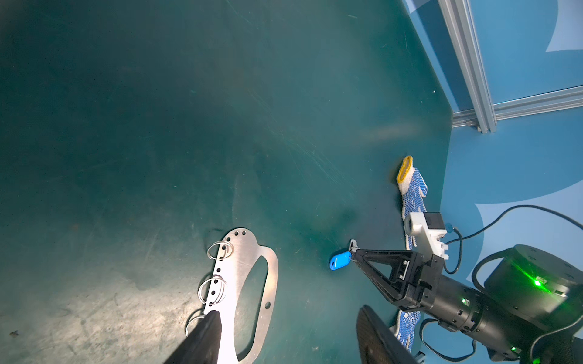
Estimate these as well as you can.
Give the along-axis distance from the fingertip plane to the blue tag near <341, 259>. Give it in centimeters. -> 18.4
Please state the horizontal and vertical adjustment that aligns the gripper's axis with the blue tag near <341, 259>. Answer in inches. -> 3.4 to the right; 5.0 down
